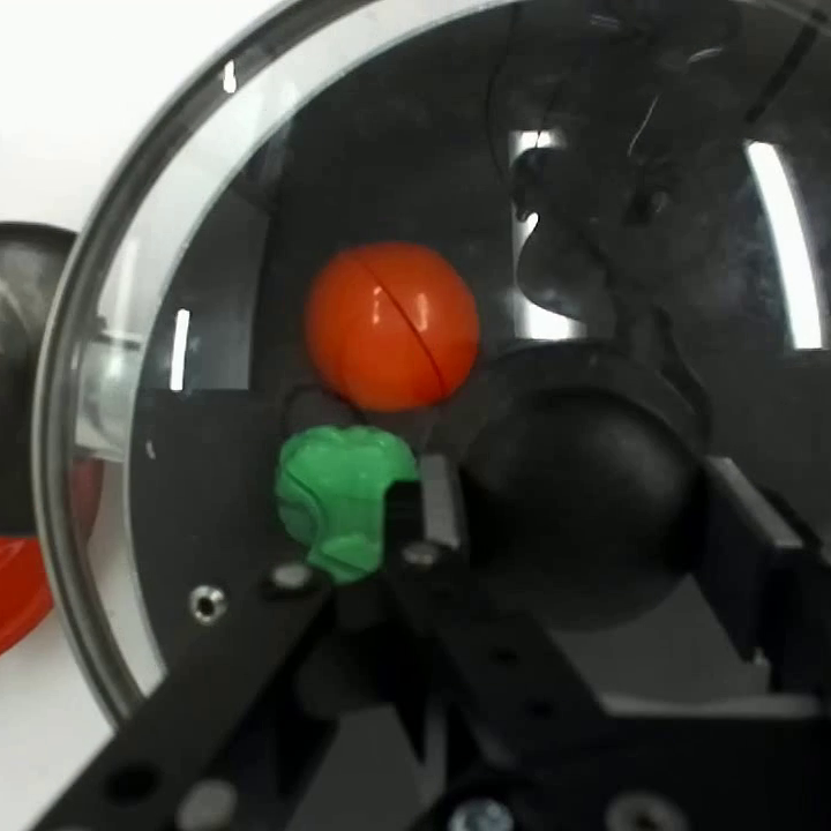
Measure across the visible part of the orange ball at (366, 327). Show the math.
Real size ≈ 4.4 cm
Edge pixels: (305, 327), (478, 327)
Apparent size = 478 − 305 = 173 px
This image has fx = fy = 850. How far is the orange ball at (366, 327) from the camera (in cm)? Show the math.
Depth = focal length × real size / apparent size = 850 × 4.4 / 173 = 21.6 cm
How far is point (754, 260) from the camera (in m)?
0.204
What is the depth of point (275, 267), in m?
0.212
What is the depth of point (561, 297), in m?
0.209
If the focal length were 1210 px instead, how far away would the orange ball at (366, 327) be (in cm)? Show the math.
Depth = focal length × real size / apparent size = 1210 × 4.4 / 173 = 30.8 cm
